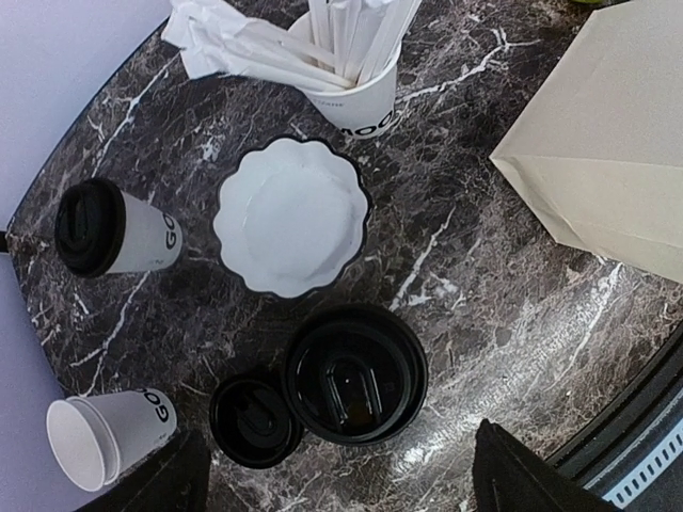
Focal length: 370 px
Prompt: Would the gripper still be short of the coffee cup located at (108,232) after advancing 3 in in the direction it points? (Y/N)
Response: Y

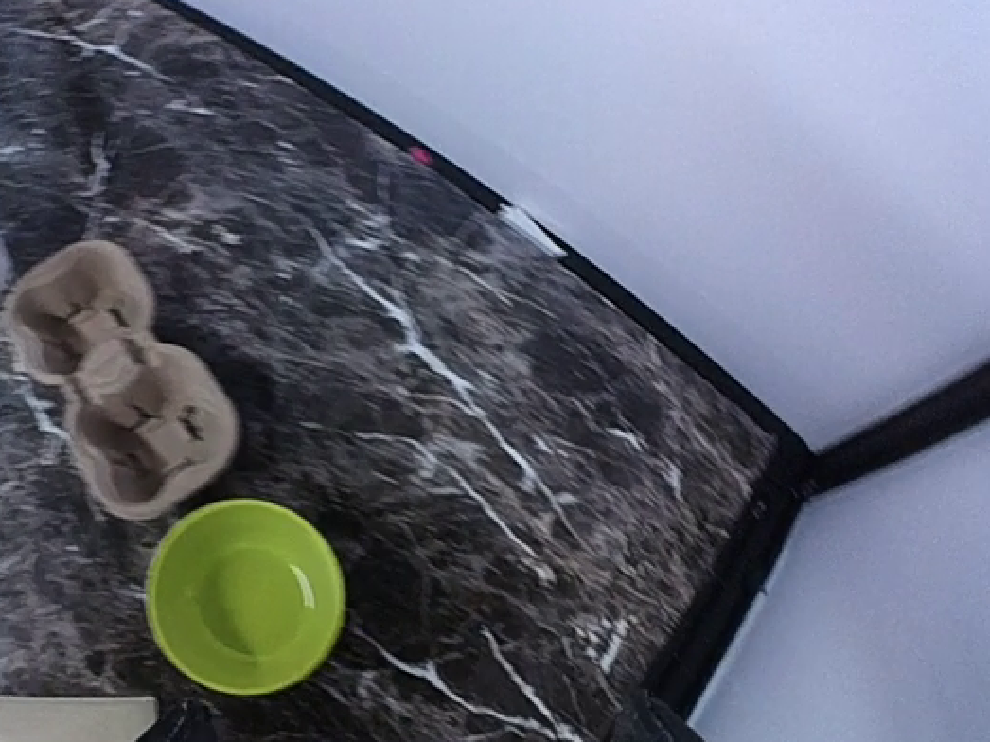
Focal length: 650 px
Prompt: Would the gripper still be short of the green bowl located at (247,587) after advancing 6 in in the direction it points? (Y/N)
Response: Y

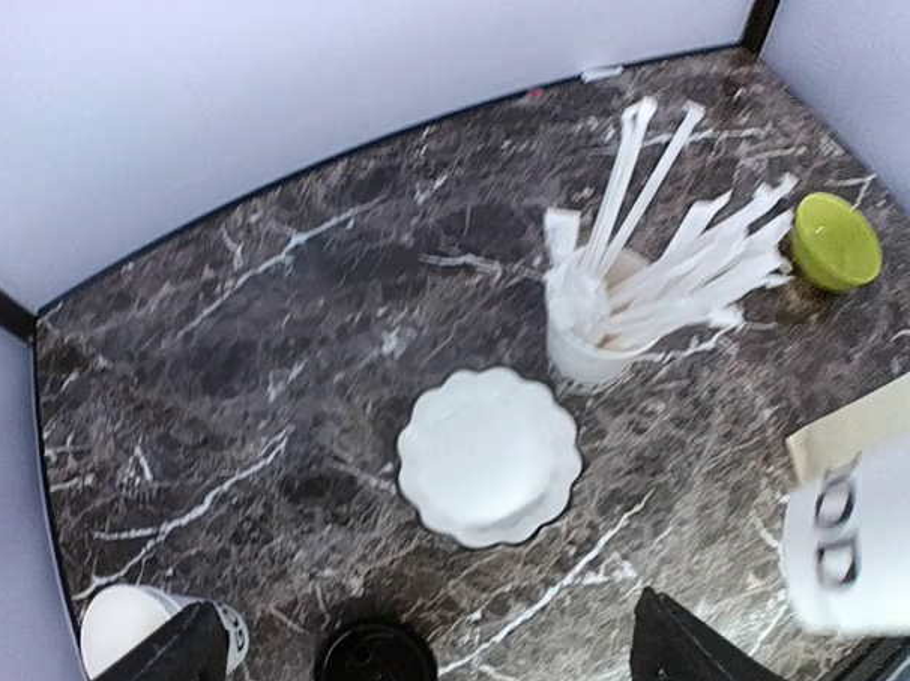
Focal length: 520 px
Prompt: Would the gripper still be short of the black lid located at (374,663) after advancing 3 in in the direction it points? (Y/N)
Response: Y

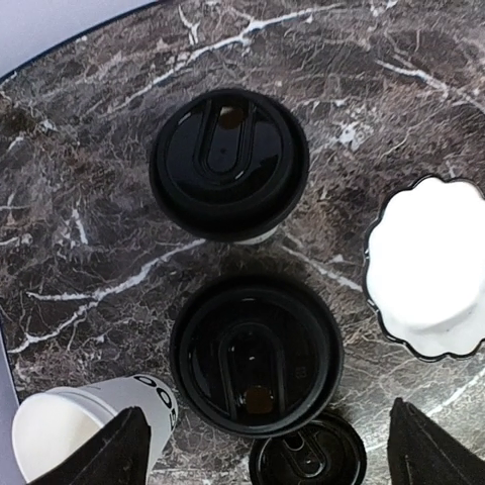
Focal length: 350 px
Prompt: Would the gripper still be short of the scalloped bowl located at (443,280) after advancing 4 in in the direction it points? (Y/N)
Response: Y

